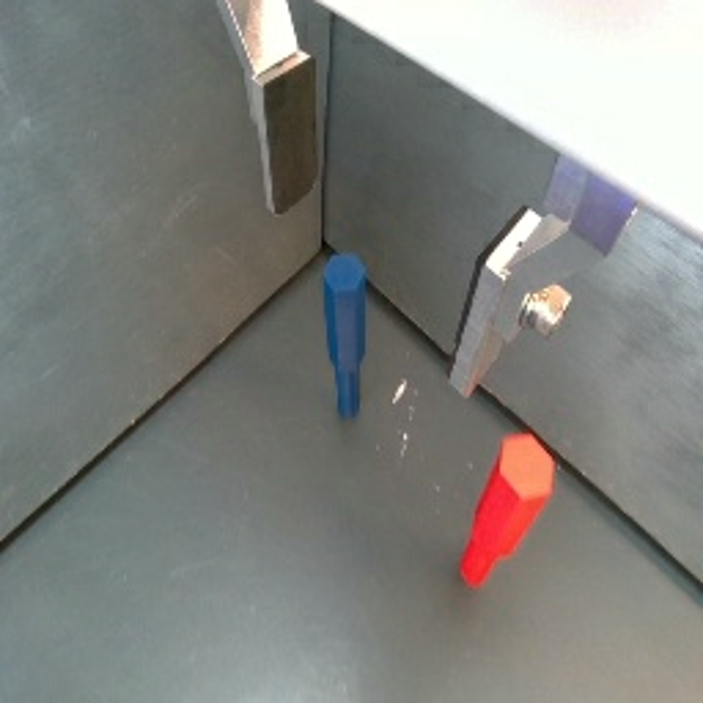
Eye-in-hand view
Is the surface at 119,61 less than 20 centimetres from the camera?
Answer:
no
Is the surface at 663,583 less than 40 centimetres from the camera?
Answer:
yes
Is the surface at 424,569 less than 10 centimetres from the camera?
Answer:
no
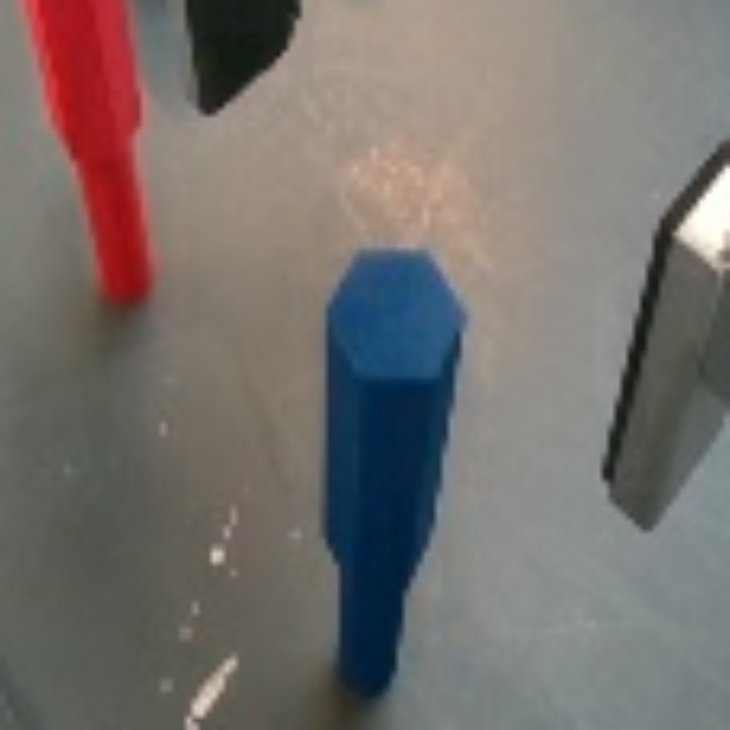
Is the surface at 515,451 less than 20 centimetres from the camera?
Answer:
no
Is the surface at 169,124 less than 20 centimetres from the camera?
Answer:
no
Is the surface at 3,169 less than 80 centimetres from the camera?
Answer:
yes
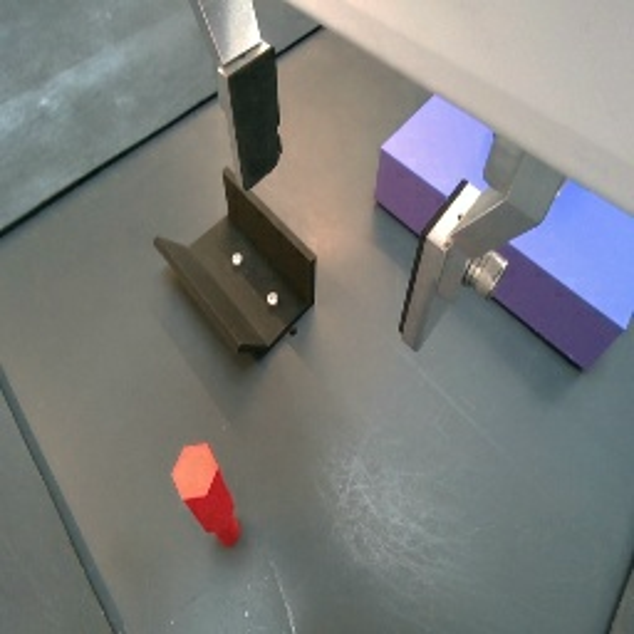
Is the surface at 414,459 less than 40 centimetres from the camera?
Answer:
yes
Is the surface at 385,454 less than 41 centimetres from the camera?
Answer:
yes
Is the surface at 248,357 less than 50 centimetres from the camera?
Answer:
yes
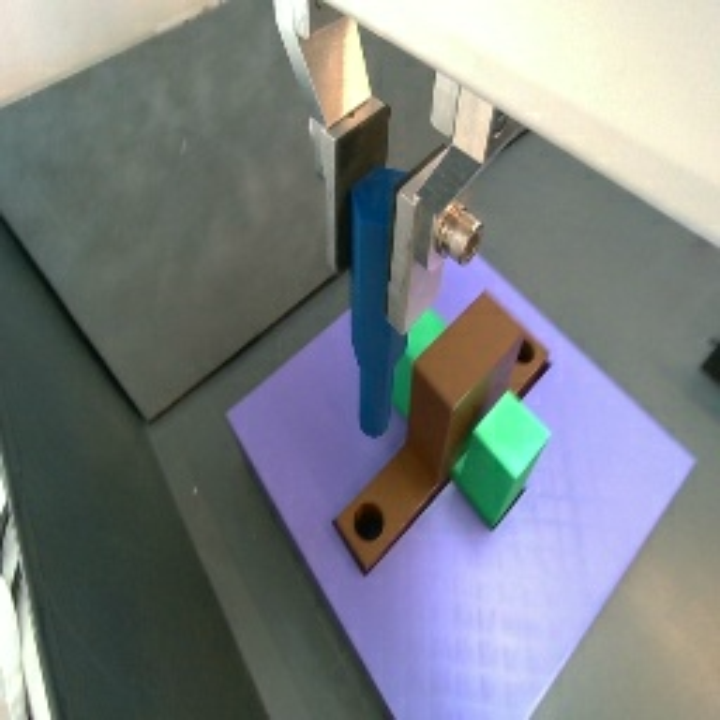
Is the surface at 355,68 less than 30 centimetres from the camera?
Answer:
yes
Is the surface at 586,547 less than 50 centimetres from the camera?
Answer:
yes
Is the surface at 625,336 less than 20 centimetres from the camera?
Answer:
no
